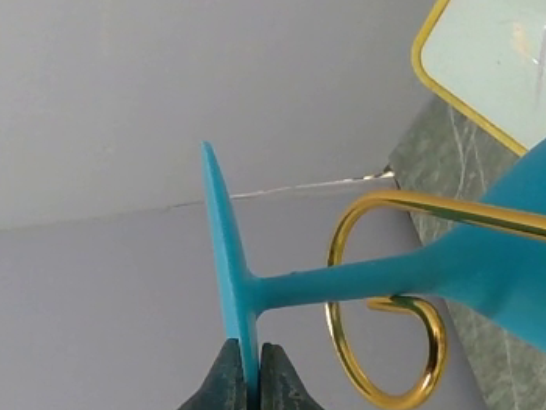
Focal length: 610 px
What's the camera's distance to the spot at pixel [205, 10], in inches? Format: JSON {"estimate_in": 16.3}
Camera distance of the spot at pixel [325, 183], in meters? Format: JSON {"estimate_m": 0.671}
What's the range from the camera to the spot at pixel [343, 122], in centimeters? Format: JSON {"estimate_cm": 58.0}
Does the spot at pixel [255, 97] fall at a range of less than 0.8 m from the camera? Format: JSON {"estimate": true}
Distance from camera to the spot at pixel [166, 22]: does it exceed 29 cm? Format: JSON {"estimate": true}
